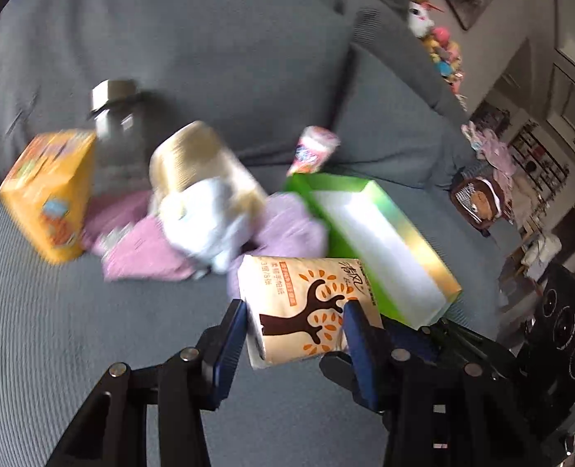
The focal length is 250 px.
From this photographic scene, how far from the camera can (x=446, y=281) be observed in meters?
0.37

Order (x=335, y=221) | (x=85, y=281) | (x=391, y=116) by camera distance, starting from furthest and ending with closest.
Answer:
(x=391, y=116), (x=335, y=221), (x=85, y=281)

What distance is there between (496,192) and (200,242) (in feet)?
4.83

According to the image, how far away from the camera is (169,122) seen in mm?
309

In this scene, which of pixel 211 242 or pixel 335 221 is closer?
pixel 211 242

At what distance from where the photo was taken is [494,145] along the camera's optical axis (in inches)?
45.39

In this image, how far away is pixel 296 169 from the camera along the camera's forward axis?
0.48 m

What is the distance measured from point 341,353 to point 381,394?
0.06m

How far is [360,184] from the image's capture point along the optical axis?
47.5 cm

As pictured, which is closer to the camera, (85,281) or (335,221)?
(85,281)

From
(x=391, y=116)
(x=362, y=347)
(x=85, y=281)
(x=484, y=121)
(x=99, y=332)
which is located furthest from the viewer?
(x=484, y=121)

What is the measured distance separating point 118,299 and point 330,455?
0.27m

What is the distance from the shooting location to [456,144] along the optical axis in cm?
102.6

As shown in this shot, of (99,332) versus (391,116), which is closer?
(99,332)

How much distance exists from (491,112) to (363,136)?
176.46 inches

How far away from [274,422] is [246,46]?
0.48 meters

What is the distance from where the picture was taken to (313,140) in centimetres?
43.4

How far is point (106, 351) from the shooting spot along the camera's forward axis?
0.17 metres

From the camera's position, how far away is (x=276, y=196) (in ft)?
0.90

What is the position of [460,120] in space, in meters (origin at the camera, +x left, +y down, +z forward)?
(-1.081, -0.730, 1.203)

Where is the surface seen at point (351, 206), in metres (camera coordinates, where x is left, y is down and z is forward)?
(-0.122, -0.053, 0.475)

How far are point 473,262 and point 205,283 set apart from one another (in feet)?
2.93

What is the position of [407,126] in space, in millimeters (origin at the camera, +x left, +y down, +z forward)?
(-377, -347, 688)
